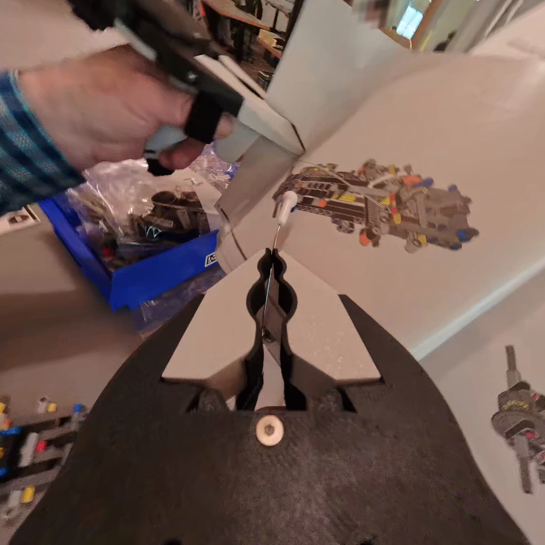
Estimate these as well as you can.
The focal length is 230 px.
Please tell me the depth of the spot at pixel <470, 277> as seen from the camera.
10.4 cm

Please tell me the depth of the spot at pixel <396, 234> as seen from the camera.
12.3 cm

Please tell me the depth of the spot at pixel <67, 174> as seen from the camera.
19.4 cm

Please tell me the depth of the spot at pixel <395, 122> as seen from the camera.
14.8 cm

Please tell me the depth of the spot at pixel <31, 495> as seen from the camera.
18.8 cm

Please tell me the depth of the spot at pixel <386, 105> as seen from the camera.
15.6 cm

distance from camera to the spot at pixel <463, 365>?
12.0 cm

